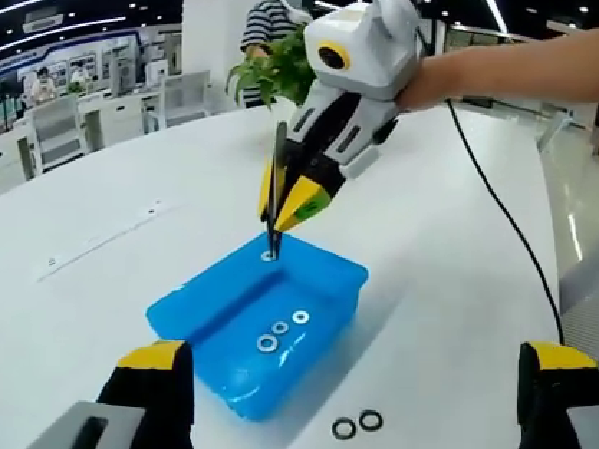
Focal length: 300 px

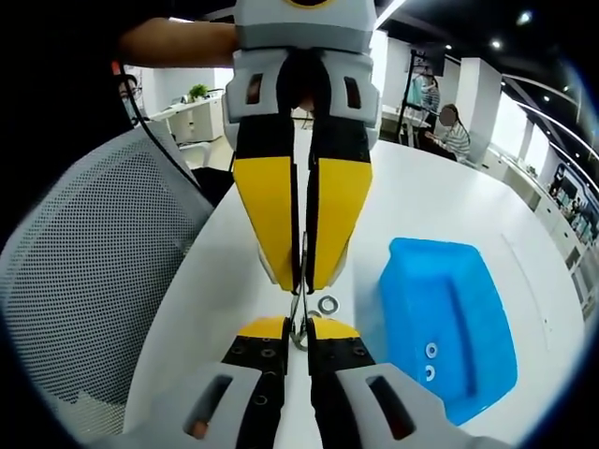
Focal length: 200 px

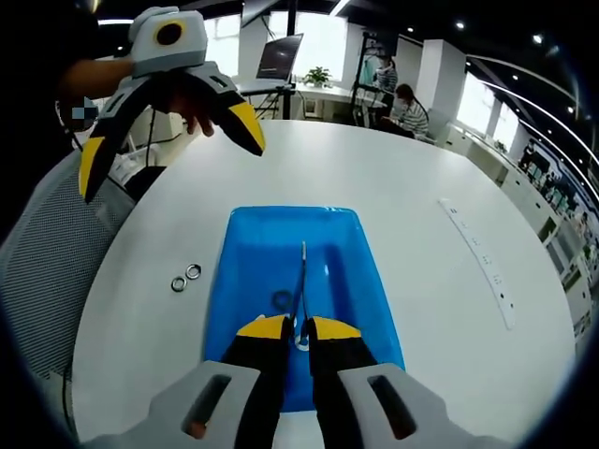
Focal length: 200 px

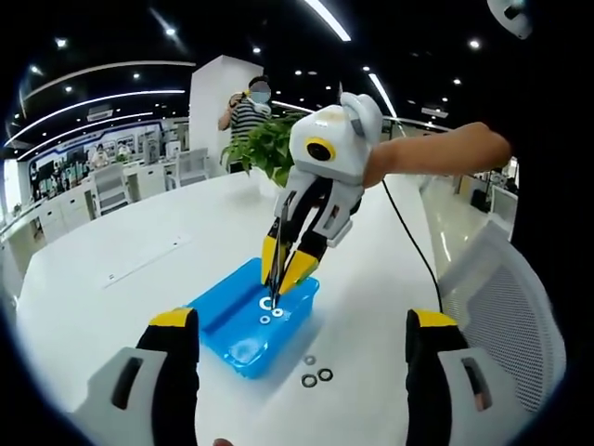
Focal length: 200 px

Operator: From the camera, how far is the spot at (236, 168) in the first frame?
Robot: About 636 mm
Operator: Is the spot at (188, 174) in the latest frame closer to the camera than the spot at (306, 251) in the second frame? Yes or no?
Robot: No
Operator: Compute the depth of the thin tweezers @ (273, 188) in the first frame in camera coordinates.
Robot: About 240 mm
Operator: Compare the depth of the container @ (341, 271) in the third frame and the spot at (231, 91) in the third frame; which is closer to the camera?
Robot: The spot at (231, 91) in the third frame
